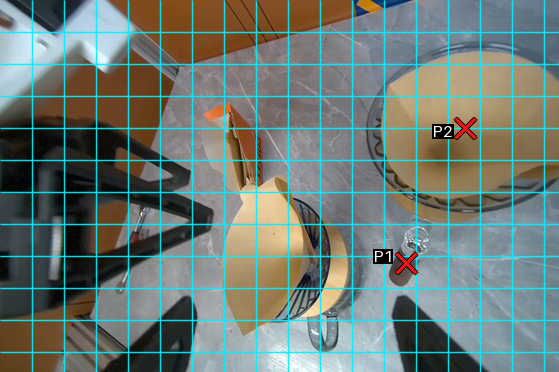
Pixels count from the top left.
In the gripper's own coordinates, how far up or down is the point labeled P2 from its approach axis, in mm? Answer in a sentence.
From the hand camera's perspective, the point labeled P2 is offset from the gripper centerline by 45 millimeters up.
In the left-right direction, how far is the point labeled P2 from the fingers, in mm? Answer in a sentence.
The side offset from the fingertips to the point labeled P2 works out to 135 millimeters right.
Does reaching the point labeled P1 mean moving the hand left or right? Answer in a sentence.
Relative to the end effector, the point labeled P1 falls on the right.
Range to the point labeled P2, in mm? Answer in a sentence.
The scene depth at the point labeled P2 is 173 millimeters.
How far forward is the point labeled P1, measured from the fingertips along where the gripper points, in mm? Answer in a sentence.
The axial distance from the jaws to the point labeled P1 is 94 millimeters.
